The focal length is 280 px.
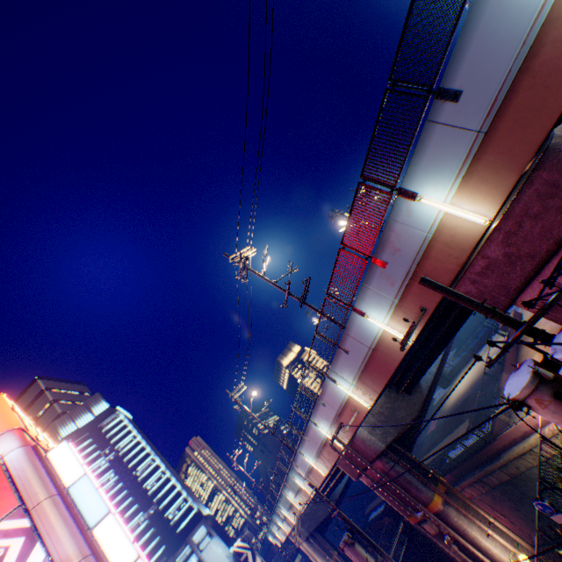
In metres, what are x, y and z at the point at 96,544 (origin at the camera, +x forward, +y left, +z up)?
(17.09, 11.24, -16.05)

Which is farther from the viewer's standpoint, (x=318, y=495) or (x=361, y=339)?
(x=318, y=495)

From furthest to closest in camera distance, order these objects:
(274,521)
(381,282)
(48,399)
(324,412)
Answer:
(48,399) → (274,521) → (324,412) → (381,282)

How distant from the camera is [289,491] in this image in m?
26.4

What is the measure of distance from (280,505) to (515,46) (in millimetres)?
37983

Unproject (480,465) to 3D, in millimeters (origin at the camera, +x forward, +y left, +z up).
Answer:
(21922, -15585, -14420)

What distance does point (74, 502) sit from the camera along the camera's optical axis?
20.0 metres

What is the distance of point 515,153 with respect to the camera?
656 cm

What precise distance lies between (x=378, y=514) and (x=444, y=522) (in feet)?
123

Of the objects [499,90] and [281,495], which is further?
[281,495]

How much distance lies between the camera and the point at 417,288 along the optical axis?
31.3ft

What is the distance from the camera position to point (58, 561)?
1580 cm

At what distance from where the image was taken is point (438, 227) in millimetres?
8297

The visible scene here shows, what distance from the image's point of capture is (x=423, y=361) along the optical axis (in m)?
14.8

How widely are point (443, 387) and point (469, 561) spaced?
38388mm

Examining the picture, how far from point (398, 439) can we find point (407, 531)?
2712 centimetres

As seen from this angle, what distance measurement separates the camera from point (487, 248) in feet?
23.1

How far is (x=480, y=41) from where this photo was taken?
609 cm

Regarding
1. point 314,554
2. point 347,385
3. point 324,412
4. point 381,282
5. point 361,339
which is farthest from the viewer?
point 314,554

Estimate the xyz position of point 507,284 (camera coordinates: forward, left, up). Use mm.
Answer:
(7113, -5746, -100)

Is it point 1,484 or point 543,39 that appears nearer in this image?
point 543,39

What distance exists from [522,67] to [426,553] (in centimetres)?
4556

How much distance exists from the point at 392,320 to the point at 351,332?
2.05 m
